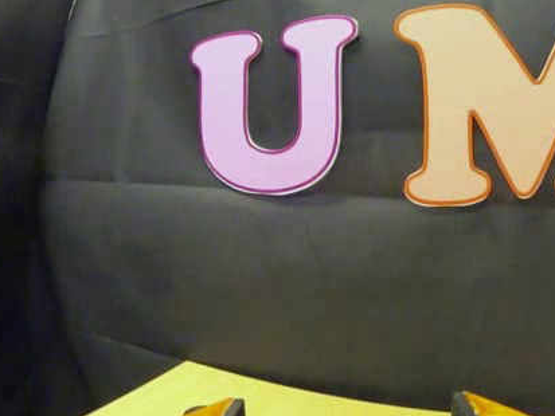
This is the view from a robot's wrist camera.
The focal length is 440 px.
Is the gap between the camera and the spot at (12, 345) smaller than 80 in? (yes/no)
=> Yes.
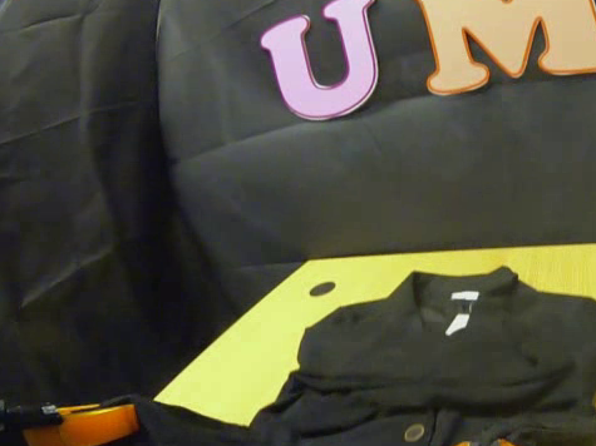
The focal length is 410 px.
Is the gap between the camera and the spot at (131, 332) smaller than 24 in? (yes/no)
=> No.
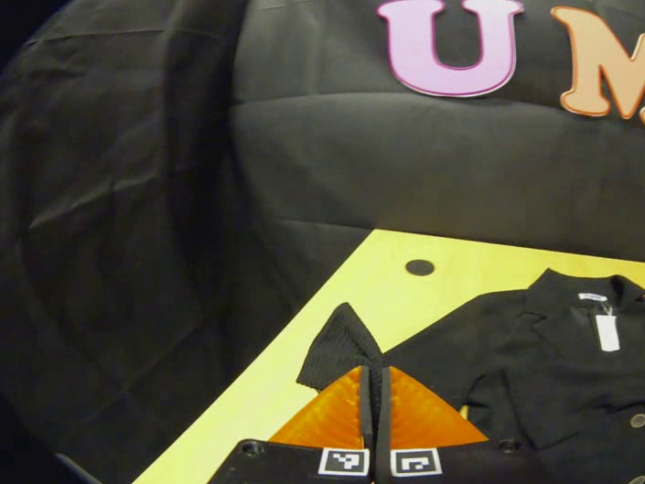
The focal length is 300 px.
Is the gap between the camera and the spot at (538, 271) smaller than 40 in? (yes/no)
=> Yes.
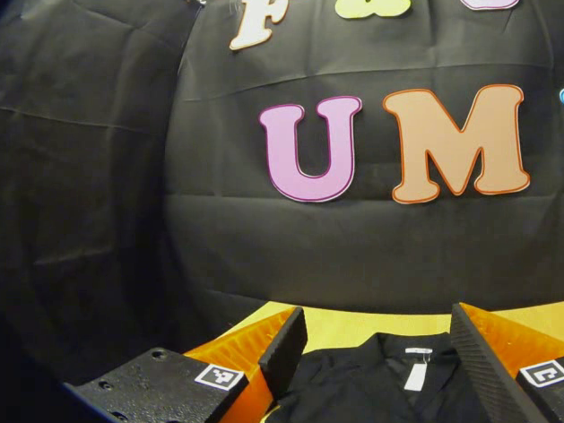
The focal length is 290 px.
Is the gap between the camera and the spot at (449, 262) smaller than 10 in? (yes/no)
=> No.
